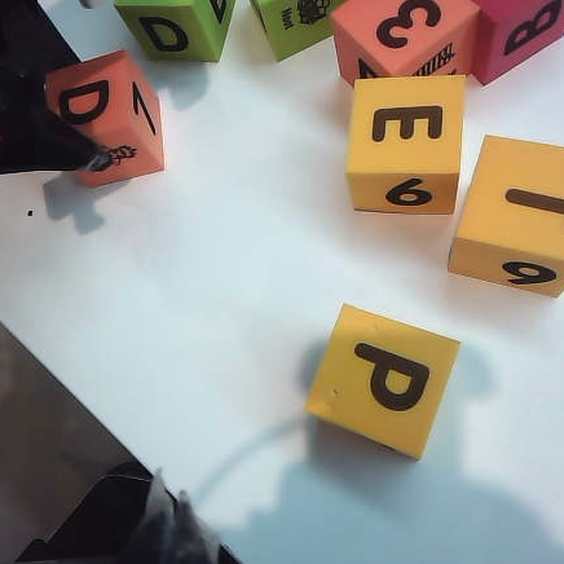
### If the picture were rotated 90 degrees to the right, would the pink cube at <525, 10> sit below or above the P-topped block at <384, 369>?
below

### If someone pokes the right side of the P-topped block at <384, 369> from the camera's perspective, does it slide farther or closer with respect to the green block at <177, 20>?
closer

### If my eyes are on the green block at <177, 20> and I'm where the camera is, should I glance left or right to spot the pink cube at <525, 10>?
right

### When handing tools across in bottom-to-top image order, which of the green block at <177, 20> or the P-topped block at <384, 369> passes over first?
the P-topped block

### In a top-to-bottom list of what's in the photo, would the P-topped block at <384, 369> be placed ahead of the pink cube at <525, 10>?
no

